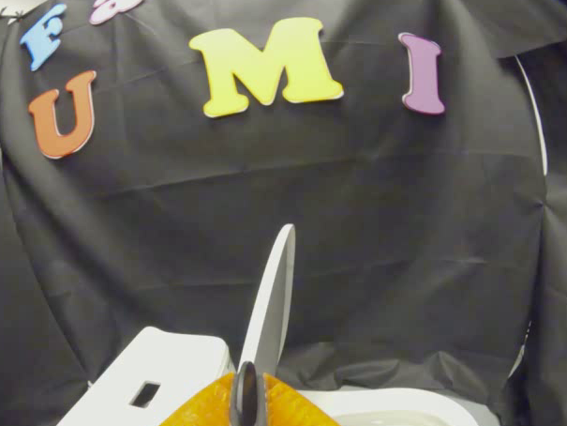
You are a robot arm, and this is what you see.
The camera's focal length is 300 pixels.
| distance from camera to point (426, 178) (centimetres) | 86.9 |
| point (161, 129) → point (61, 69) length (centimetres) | 60.3 |
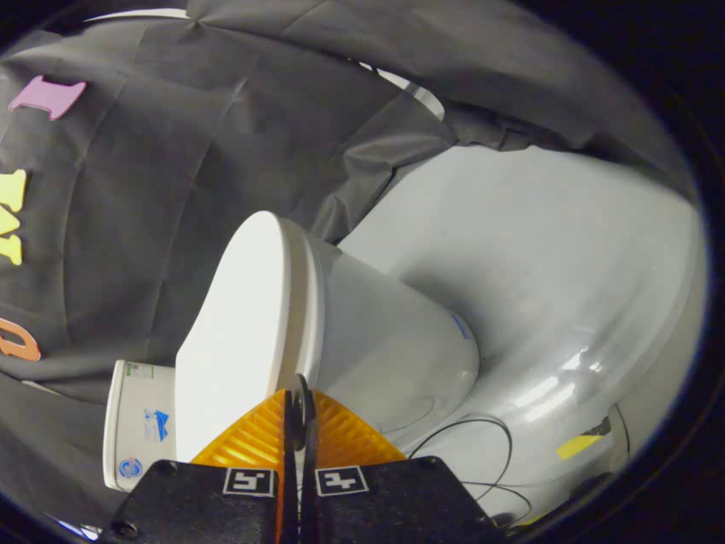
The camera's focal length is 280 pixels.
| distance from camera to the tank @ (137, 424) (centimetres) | 31.1 |
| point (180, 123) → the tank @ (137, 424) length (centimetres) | 91.8 |
